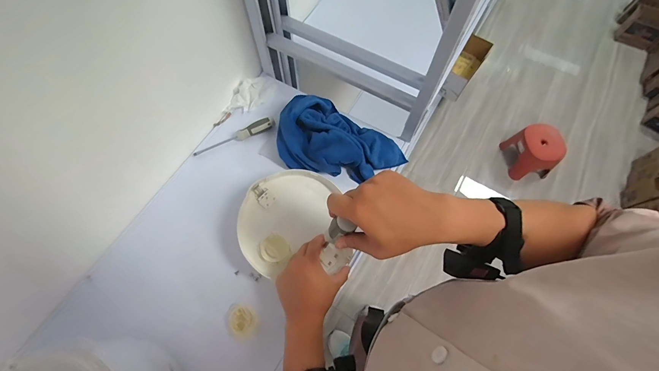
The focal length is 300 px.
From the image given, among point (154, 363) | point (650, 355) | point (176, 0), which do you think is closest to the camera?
point (650, 355)

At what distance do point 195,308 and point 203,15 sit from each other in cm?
60.4

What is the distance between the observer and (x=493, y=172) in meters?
1.852

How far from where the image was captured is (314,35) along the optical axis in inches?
27.23

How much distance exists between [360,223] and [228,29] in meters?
0.522

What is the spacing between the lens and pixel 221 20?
611mm

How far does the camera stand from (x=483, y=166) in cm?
186.5

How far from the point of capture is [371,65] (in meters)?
0.660

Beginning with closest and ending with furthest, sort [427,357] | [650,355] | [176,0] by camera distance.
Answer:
[650,355] → [427,357] → [176,0]

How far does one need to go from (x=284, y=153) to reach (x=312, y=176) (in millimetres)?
88

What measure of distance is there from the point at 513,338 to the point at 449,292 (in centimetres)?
12.0

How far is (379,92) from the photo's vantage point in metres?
0.627

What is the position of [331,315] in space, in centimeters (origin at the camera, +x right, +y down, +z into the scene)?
(1.1, 59.2, 138.8)

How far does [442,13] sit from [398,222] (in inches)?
12.06

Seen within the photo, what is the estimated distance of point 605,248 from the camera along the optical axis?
1.034 feet

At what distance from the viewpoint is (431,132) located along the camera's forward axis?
1.893 metres

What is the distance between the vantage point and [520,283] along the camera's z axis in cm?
27.5

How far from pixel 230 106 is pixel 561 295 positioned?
2.260 feet

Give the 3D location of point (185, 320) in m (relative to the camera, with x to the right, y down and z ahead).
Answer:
(-0.306, 0.287, 0.647)

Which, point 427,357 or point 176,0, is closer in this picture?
point 427,357

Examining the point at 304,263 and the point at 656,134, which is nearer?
the point at 304,263

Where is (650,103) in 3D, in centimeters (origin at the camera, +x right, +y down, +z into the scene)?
(199.4, -50.9, 189.0)

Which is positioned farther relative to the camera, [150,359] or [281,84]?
[281,84]
